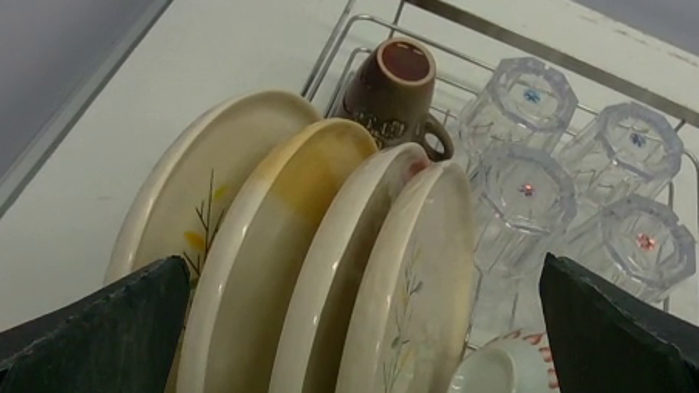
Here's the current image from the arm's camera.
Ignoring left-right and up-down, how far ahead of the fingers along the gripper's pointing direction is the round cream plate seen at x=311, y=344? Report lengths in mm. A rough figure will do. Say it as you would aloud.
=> Nineteen millimetres.
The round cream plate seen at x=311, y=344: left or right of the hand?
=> Left.
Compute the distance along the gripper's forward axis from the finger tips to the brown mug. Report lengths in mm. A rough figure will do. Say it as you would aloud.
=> Two hundred thirty-eight millimetres.
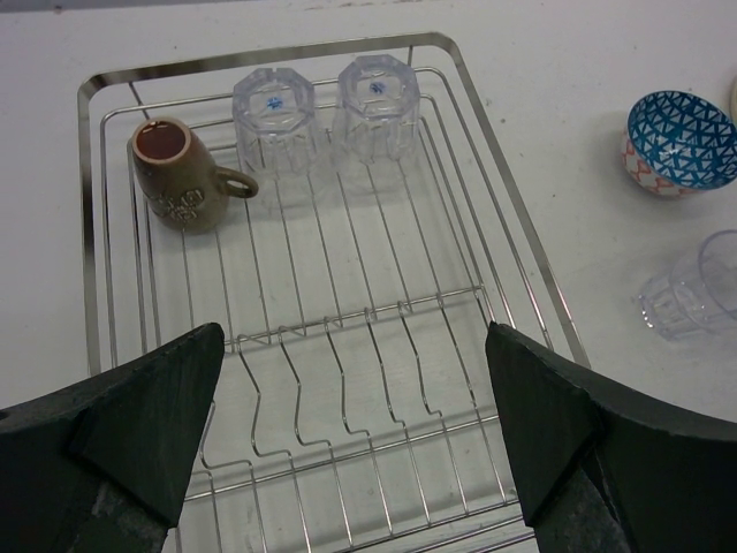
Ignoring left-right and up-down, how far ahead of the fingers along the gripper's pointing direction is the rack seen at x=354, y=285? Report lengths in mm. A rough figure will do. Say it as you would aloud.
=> One hundred ninety-four millimetres.
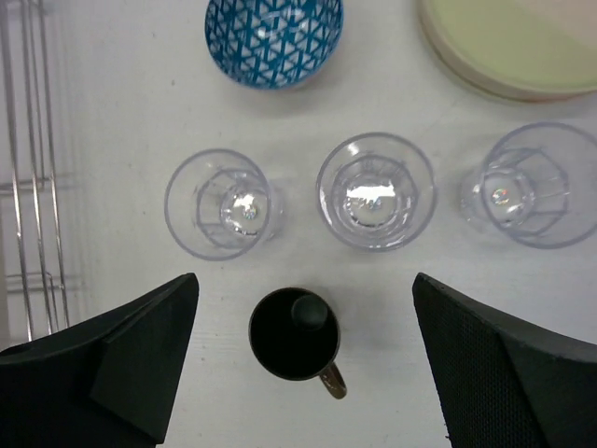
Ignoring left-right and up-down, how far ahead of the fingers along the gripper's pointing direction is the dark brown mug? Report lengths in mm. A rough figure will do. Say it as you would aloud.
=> Thirty-six millimetres.
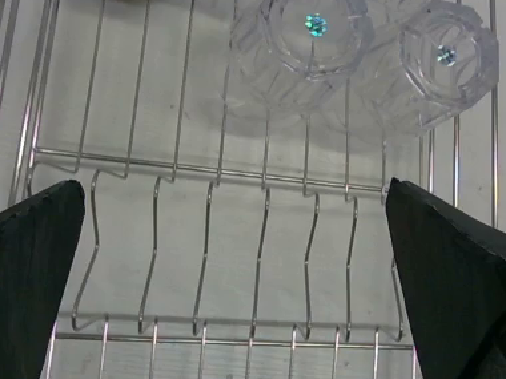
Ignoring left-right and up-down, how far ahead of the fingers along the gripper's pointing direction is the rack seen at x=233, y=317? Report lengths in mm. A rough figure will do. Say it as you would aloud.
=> Sixty-four millimetres.
